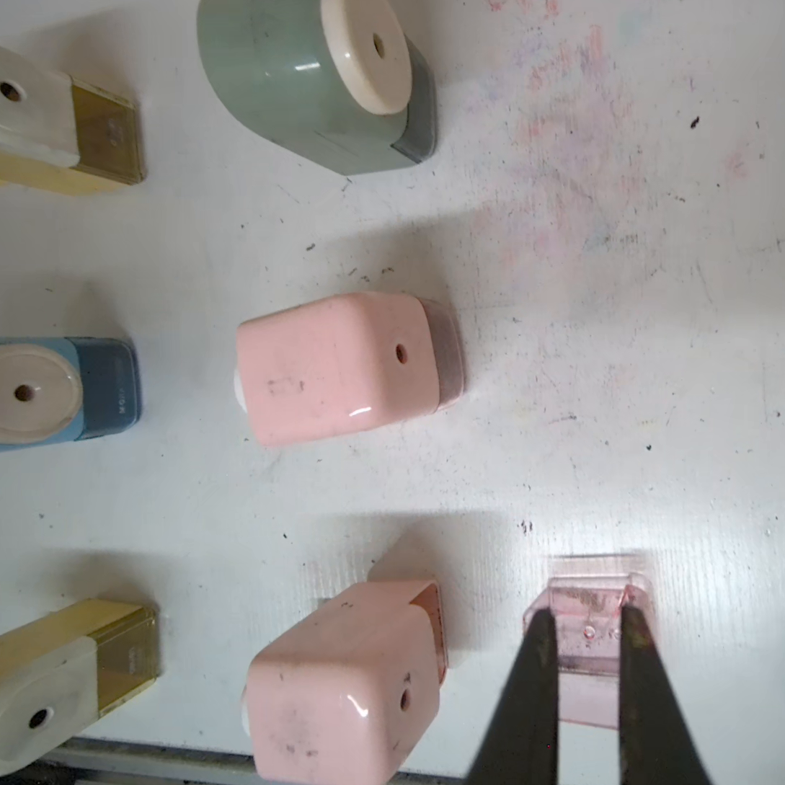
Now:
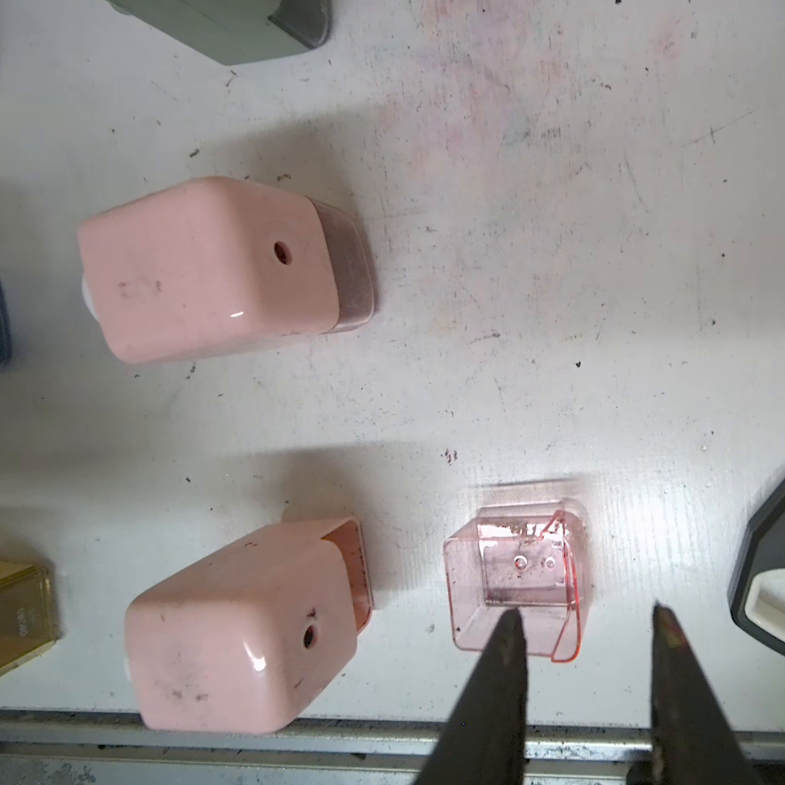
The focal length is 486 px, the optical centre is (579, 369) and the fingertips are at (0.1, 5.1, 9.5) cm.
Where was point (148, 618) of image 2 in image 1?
[269, 676]
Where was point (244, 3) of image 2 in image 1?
[374, 137]
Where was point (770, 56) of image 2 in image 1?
out of view
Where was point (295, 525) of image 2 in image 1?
[382, 586]
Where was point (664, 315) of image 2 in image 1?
[731, 405]
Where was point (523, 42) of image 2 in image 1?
[606, 160]
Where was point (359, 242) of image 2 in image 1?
[452, 330]
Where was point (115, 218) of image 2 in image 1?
[268, 325]
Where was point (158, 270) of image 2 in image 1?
[303, 372]
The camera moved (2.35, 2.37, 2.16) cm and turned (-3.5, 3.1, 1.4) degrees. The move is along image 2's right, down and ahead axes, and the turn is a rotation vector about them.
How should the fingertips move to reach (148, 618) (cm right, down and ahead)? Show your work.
Same point in image 1: (269, 676)
Lens distortion: small
With the camera's turn undone = (269, 676) rotated by (3.5, -3.1, -1.4) degrees = (250, 654)
Parallax in x = 250 - 148 = 102 px
Pixels from centre = 250 - 579 = -329 px
Depth = (focal length * move right - pixels from centre * move ahead) / parallax = (486 * 2.35 - (-329) * 2.16) / 102 = (1142.1 - (-710.64)) / 102 = 1852.74 / 102 = 18.2 cm
Right of the camera ≈ -16.2 cm
Down from the camera ≈ 8.7 cm
From the fingertips = (right, down, depth) - fingertips = (-16.2, 8.7, 18.2) - (0.1, 5.1, 9.5) = (-16.3, 3.6, 8.7) cm
Would closing now pinch that exact spot? no
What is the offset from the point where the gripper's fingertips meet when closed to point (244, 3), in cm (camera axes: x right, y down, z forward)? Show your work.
Same point in image 1: (374, 137)
Lens distortion: small
With the camera's turn undone = (374, 137) rotated by (3.5, -3.1, -1.4) degrees = (329, 99)
Parallax in y = 99 - 3 = 96 px
Pixels from centre = 99 - 369 = -270 px
Depth = (focal length * move down - pixels from centre * move ahead) / parallax = (486 * 2.37 - (-270) * 2.16) / 96 = (1151.82 - (-583.2)) / 96 = 1735.02 / 96 = 18.1 cm
Right of the camera ≈ -12.6 cm
Down from the camera ≈ -12.8 cm
From the fingertips = (right, down, depth) - fingertips = (-12.6, -12.8, 18.1) - (0.1, 5.1, 9.5) = (-12.7, -17.9, 8.6) cm
Would closing now pinch that exact spot? no
